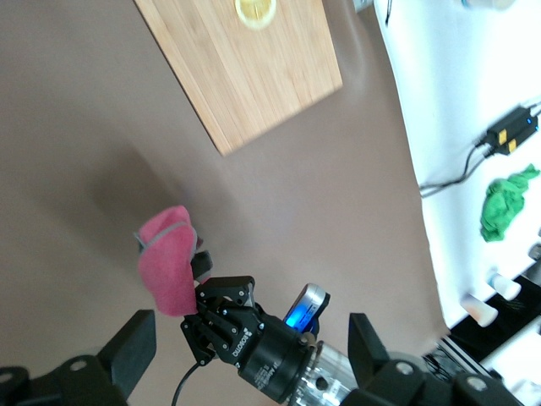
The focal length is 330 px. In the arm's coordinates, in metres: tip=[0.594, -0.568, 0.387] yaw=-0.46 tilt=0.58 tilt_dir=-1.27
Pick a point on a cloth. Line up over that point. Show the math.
Cloth: pixel (167, 269)
Going straight down, the gripper lands at: (155, 135)
Error right in the image ≈ -0.028 m, after correcting for the viewing angle (in raw pixels, the point is right of the landing spot)
Error up in the image ≈ -0.100 m
Image right, in the arm's axes = (cos(yaw), sin(yaw)) = (cos(-0.46), sin(-0.46)) = (0.896, -0.444)
Image up, in the arm's axes = (-sin(yaw), cos(yaw)) = (0.444, 0.896)
Move = error right * image right + error up * image up = -0.028 * (0.896, -0.444) + (-0.100) * (0.444, 0.896) = (-0.069, -0.077) m
Target = tip + move = (0.594, -0.568) + (-0.069, -0.077) = (0.525, -0.645) m
Length of the move = sqrt((-0.069)^2 + (-0.077)^2) = 0.103 m
Already lined up (within 0.02 m)? 0.103 >= 0.02, so no
